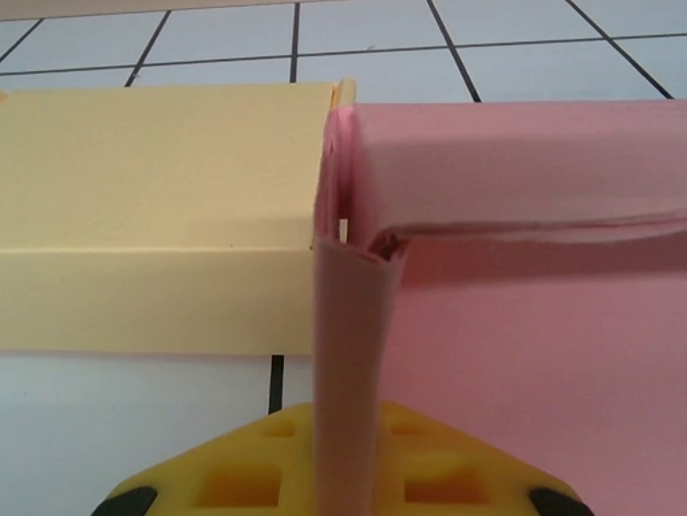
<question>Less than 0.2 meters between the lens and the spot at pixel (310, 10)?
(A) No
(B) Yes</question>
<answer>A</answer>
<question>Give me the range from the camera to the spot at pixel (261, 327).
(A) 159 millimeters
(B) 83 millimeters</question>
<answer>A</answer>
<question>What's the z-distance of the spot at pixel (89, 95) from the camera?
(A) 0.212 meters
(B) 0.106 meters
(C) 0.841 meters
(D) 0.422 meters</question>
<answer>A</answer>
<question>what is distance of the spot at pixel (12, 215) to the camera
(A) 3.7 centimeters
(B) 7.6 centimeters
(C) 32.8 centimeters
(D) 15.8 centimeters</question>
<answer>D</answer>
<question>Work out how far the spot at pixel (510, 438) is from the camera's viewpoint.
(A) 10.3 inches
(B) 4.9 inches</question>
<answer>B</answer>
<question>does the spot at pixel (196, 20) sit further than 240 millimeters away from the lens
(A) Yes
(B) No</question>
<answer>A</answer>
